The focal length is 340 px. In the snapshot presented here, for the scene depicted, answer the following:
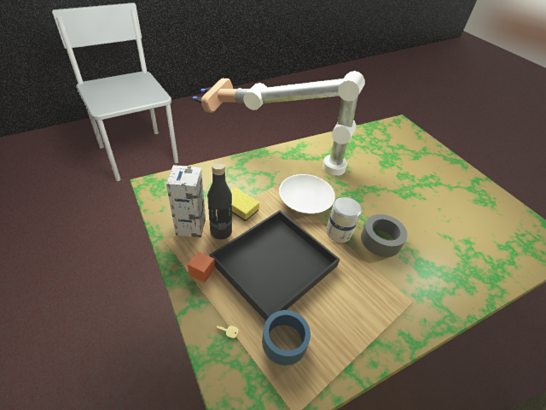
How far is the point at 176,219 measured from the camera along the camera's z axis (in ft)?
2.87

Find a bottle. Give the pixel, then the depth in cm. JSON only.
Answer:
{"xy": [219, 203], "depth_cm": 82.4}

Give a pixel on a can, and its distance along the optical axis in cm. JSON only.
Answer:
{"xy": [343, 219], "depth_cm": 87.9}

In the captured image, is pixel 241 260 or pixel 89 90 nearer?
pixel 241 260

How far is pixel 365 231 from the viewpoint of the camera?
3.060 ft

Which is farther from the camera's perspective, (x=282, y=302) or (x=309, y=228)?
(x=309, y=228)

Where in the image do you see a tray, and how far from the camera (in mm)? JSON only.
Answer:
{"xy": [274, 263], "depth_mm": 877}

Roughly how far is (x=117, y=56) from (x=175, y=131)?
25.18 inches

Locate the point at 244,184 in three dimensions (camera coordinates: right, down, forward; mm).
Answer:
(-90, -63, 1085)

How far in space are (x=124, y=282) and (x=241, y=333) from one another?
111.5 centimetres

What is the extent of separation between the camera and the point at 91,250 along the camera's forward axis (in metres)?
1.76

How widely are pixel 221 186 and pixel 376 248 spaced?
442 millimetres

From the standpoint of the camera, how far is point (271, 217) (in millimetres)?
952

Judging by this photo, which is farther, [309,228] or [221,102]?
[221,102]

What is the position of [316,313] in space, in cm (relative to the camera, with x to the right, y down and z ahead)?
(10.0, 25.1, 79.2)

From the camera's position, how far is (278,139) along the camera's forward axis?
2586mm

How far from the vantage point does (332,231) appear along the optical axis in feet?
3.05

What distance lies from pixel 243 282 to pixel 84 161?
188.5cm

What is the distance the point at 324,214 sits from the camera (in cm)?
102.1

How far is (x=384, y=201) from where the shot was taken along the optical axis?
1085mm
